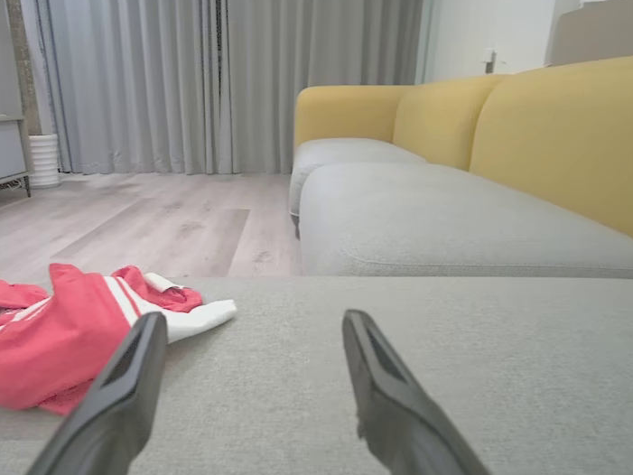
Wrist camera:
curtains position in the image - <180, 53>
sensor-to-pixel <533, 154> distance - 1.35 m
